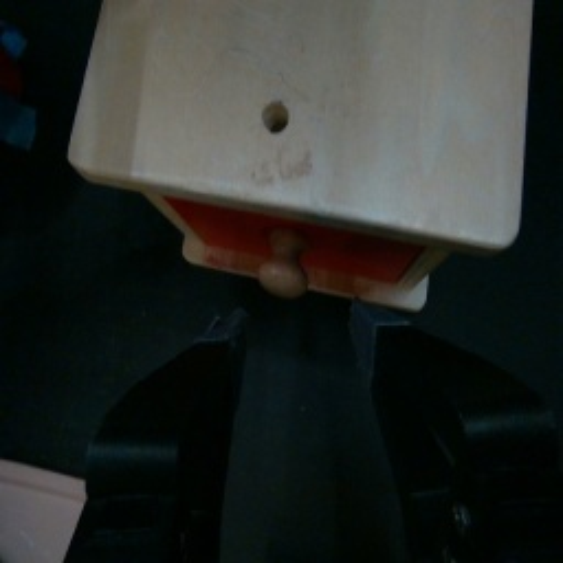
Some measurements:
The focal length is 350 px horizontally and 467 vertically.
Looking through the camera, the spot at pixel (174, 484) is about 7.0 cm away.
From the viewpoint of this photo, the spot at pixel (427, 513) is 9.9 cm away.
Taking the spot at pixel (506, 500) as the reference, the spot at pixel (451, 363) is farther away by 2.2 cm.
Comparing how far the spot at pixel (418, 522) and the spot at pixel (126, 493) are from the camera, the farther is the spot at pixel (418, 522).
